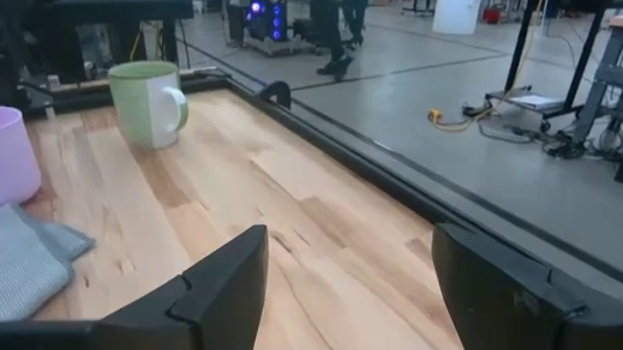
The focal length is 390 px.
What's the distance between the spot at x=366, y=122 and the spot at x=448, y=182?
A. 1.9 metres
B. 1.4 metres
C. 0.7 metres
D. 1.0 metres
-> D
The spot at x=393, y=5 vs the spot at x=366, y=122: how much deeper into the scene is the first?
A. 3.7 metres
B. 2.0 metres
-> A
